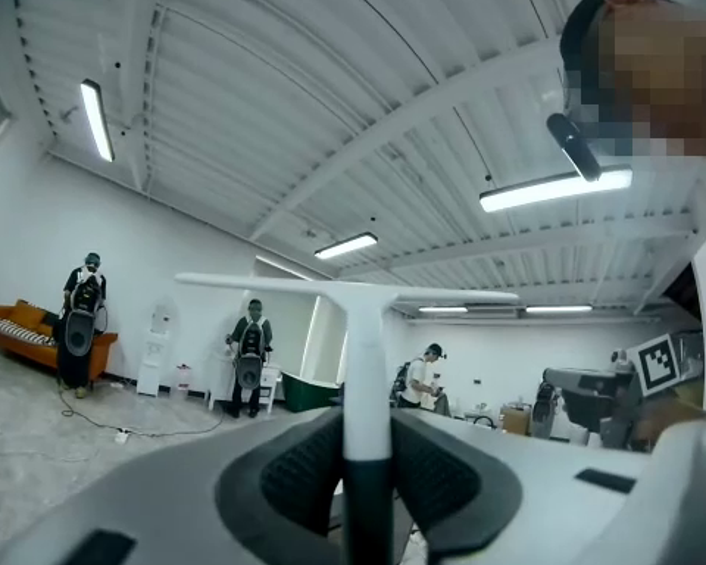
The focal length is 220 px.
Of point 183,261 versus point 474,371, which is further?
point 474,371

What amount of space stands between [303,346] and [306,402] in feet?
3.765

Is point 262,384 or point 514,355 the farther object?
point 514,355

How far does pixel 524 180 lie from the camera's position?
4.961 feet

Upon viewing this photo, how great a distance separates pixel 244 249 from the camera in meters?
3.497

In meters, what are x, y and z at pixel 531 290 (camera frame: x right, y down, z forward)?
(3.080, 0.083, 3.188)

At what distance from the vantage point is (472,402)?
433.0cm

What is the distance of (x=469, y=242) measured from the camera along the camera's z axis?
8.478ft

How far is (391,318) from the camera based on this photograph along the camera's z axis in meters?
4.963

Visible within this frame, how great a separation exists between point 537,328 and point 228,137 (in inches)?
236.11

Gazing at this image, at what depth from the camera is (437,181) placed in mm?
1848

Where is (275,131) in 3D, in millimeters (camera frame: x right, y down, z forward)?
(-646, -1266, 1645)

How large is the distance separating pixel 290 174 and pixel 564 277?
4.049m

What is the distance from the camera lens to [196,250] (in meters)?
2.971

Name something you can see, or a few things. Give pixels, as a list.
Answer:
- squeegee (366, 368)

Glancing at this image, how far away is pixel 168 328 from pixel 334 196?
9.028ft

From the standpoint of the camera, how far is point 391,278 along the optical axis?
4.426m

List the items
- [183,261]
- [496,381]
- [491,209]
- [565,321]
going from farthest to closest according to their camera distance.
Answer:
[496,381] > [565,321] > [183,261] > [491,209]
